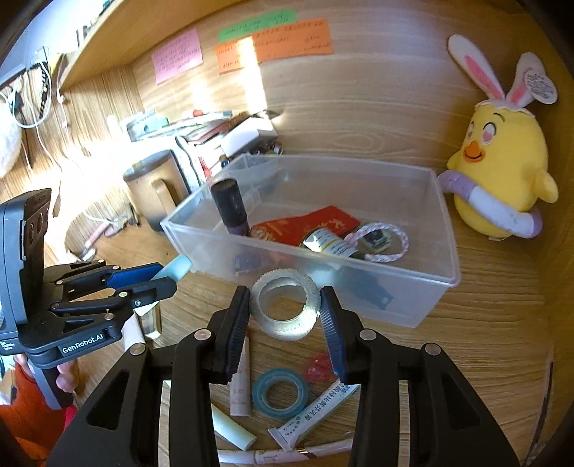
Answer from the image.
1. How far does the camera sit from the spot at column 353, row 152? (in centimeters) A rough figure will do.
34 centimeters
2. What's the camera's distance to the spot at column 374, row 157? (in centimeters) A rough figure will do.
34 centimeters
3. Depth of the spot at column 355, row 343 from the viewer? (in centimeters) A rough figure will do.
7 centimeters
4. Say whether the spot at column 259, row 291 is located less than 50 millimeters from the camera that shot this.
No
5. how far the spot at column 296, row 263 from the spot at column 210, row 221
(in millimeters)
154 millimeters
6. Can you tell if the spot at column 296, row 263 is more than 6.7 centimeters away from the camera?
Yes
